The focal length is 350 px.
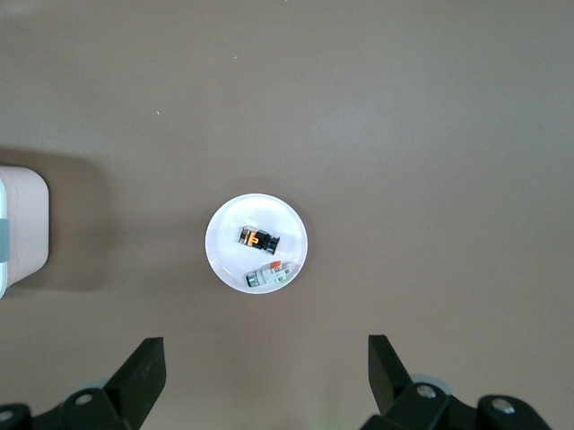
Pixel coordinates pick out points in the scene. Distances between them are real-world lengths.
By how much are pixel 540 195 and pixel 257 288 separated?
0.541m

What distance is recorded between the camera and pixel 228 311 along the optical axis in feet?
2.172

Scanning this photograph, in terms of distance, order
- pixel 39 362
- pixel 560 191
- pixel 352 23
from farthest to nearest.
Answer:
pixel 39 362
pixel 560 191
pixel 352 23

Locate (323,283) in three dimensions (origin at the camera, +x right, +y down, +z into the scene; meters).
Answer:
(0.064, 0.126, 0.653)

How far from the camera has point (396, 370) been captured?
117mm

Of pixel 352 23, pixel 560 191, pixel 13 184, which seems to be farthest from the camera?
pixel 560 191

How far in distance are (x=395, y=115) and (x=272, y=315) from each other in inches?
17.02

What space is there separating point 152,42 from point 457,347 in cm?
79.4

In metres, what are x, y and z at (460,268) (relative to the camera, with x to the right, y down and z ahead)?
(0.321, 0.097, 0.646)

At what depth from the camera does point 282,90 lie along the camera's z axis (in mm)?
603

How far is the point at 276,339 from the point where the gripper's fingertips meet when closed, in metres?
0.537

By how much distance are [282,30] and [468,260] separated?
53.2 cm

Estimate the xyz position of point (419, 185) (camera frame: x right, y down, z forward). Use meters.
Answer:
(0.235, -0.055, 0.625)

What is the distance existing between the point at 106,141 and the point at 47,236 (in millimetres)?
207

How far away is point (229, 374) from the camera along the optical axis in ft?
2.234

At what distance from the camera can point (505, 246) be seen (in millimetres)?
639

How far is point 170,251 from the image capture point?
0.646m

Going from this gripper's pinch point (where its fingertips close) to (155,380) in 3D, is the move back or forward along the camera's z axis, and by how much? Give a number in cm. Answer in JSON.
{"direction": "back", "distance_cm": 2.4}

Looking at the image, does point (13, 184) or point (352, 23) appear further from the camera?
point (352, 23)

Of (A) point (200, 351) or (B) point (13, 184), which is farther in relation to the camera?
(A) point (200, 351)

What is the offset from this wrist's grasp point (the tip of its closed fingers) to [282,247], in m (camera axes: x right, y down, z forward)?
(-0.001, -0.002, 0.473)

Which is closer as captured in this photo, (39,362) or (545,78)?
(545,78)

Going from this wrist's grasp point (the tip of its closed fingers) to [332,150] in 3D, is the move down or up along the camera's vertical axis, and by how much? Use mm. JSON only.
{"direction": "up", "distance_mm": 178}

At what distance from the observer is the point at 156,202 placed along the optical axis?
633mm

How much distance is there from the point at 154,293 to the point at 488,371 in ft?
2.187

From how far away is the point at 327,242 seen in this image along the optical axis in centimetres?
64.2

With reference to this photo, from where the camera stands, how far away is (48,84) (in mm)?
604
